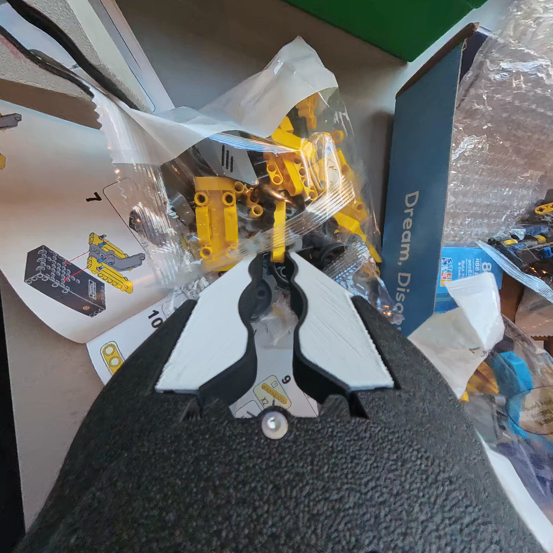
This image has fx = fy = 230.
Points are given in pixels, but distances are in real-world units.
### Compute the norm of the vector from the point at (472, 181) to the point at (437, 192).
Approximately 0.076 meters.

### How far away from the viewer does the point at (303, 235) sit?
Approximately 0.131 meters.

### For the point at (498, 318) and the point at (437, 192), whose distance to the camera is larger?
The point at (437, 192).

